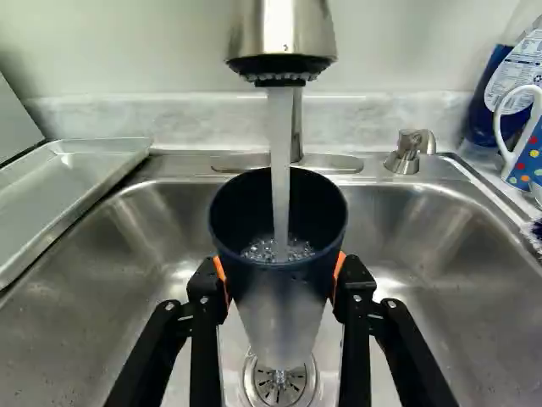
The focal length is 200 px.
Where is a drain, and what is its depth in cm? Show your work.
Pixel: (268, 386)
Edges: (243, 379), (317, 379)
Apparent size = 317 - 243 = 74 px
Actual size: about 11.1 cm
Depth = focal length * actual size / apparent size = 200 * 11.1 / 74 = 30.0 cm
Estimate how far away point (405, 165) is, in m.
0.322
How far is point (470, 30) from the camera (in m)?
0.302
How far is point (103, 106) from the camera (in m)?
0.380
